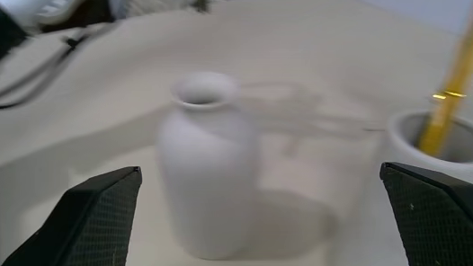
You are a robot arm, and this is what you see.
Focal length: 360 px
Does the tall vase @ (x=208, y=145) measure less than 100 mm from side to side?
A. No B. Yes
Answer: B
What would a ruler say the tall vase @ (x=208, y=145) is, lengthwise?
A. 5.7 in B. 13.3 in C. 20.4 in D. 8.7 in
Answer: A
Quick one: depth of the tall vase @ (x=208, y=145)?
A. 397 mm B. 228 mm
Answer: B
